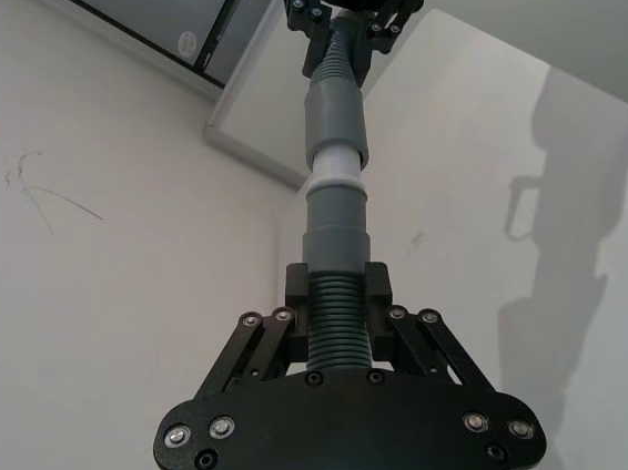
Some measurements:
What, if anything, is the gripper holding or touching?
A grey and white cylindrical tube
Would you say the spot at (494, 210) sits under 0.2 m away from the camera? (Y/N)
N
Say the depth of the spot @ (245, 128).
1.555 m
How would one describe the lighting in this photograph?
The lighting is soft and somewhat dim, with a faint shadow cast on the right side.
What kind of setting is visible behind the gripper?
The background is an indoor setting with plain, pale walls, one of which bears dark scribbled marks.
